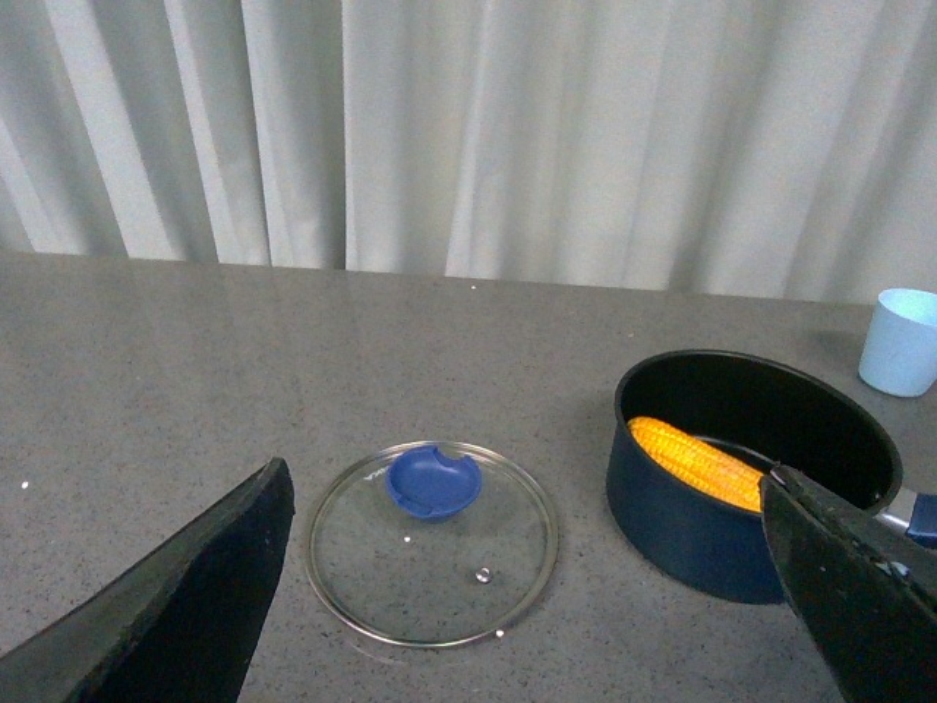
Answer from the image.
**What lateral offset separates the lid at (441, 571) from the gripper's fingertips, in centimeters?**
Roughly 2.5cm to the left.

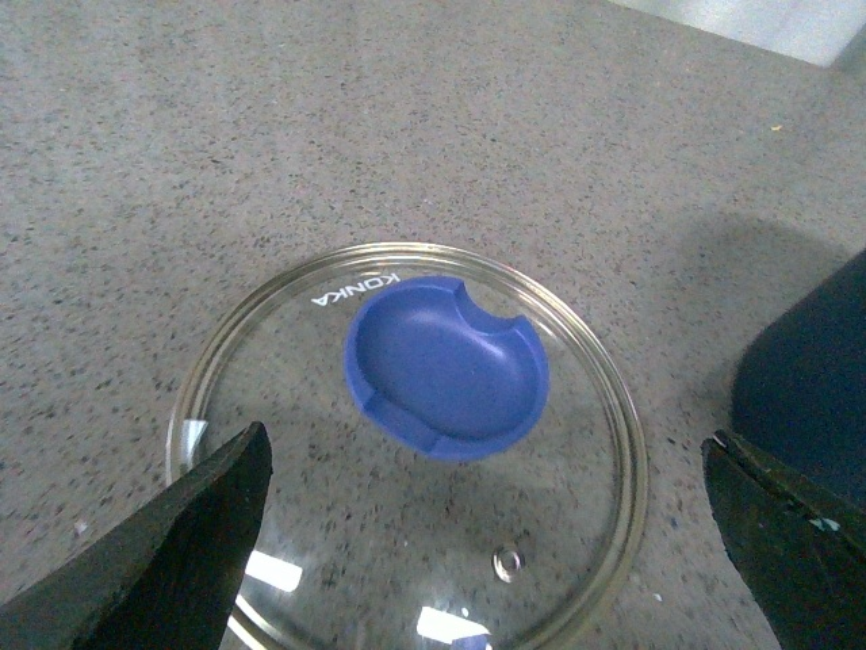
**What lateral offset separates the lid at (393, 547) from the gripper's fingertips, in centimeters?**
Roughly 2.1cm to the left.

